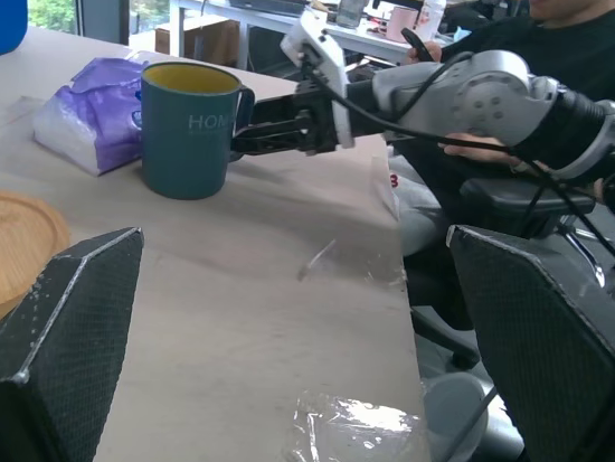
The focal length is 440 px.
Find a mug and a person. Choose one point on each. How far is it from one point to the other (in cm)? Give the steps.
Mug: pixel (188, 130), depth ≈ 32.4 cm
Person: pixel (570, 12), depth ≈ 84.8 cm
Difference across the image ≈ 73.9 cm
Depth difference = 84.8 - 32.4 = 52.4 cm
Straight-line distance = √(difference across the image² + depth difference²) = √(73.9² + 52.4²) = 90.6 cm
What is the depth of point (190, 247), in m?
0.309
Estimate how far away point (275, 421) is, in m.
0.211
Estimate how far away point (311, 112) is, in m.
0.352
